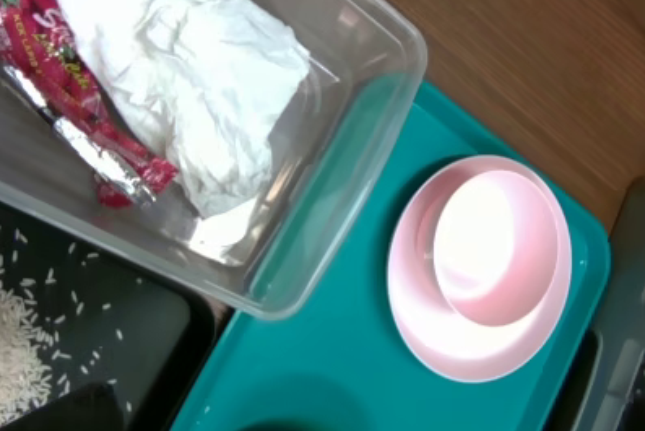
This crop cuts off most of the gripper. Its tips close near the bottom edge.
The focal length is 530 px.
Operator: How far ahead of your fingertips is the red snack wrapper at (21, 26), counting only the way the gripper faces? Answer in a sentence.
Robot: The red snack wrapper at (21, 26) lies ahead of the gripper tips, along the gripper axis, by 8.6 inches.
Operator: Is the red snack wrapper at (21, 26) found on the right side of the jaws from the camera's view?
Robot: No
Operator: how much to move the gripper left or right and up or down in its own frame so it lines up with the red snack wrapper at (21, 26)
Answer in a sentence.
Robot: In the gripper's own frame, pointing the fingers straight at the red snack wrapper at (21, 26) calls for a shift of 7.3 inches to the left and 1.8 inches up.
